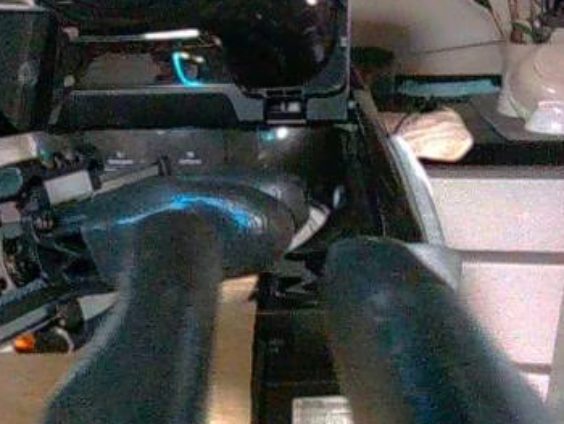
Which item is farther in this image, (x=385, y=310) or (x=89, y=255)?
(x=89, y=255)

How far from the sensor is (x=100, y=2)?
2.197 feet

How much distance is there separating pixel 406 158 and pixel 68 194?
0.497m

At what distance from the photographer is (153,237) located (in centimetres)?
9.3

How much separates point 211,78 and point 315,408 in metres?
0.428

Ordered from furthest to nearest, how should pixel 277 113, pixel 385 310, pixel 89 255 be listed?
pixel 277 113 > pixel 89 255 > pixel 385 310

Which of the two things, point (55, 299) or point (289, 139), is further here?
point (289, 139)

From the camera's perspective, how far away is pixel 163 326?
0.071 metres

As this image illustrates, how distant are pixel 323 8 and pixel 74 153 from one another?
52.2 centimetres

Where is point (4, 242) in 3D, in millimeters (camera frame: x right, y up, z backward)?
(-85, -9, -192)

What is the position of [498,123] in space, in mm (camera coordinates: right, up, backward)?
(338, 140, -1056)

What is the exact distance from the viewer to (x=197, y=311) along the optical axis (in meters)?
0.076

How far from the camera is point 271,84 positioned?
0.730 metres

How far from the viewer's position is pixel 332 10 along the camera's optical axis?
27.16 inches

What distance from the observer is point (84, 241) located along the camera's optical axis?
18.0cm

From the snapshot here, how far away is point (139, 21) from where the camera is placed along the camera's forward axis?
0.682 m

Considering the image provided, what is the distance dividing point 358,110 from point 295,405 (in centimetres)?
40.4

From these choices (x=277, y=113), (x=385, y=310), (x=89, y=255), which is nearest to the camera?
(x=385, y=310)

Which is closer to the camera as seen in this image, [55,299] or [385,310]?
[385,310]

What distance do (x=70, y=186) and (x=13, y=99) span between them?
0.033 meters

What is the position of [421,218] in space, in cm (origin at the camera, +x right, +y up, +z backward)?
(11.1, -0.5, -53.9)

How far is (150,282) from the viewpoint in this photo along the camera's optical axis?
80 millimetres

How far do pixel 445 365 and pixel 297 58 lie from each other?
66.8 cm
